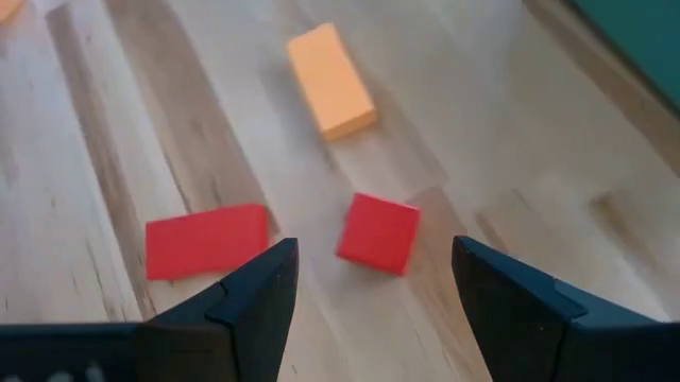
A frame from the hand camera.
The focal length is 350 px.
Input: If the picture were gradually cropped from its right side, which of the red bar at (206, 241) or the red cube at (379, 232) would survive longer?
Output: the red bar
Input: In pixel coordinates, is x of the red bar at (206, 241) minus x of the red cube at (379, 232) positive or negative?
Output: negative
